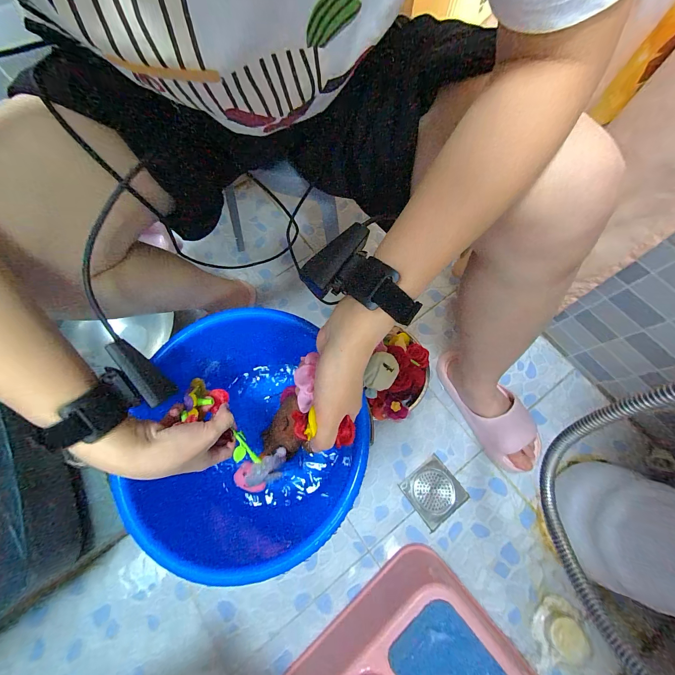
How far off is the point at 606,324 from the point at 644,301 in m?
0.084

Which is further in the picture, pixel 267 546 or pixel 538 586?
pixel 538 586

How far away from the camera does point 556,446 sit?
1.005 ft

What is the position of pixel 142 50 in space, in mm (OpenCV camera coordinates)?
(-113, -167, 171)

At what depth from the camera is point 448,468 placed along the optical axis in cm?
60.2

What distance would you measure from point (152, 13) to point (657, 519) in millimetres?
752

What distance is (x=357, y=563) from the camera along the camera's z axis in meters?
0.556

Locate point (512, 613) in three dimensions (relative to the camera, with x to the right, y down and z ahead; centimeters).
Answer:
(31.4, 49.4, 52.8)

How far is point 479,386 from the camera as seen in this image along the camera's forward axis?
0.513m

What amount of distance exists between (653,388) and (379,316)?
0.632m

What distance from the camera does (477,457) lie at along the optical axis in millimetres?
601

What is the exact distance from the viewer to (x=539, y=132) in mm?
188

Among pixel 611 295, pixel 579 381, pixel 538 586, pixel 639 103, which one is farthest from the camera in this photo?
pixel 579 381

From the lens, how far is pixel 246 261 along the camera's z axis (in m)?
0.759

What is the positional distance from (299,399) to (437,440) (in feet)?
1.472

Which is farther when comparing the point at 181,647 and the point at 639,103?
the point at 181,647

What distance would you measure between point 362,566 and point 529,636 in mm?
304

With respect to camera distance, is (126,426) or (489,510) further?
(489,510)

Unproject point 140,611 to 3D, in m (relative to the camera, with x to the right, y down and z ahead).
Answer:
(-0.360, 0.502, 0.540)

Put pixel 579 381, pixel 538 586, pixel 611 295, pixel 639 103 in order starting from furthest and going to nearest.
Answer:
1. pixel 579 381
2. pixel 538 586
3. pixel 611 295
4. pixel 639 103

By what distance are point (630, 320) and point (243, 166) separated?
0.667 meters

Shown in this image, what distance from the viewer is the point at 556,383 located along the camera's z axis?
65.0 centimetres

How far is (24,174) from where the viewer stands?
260mm
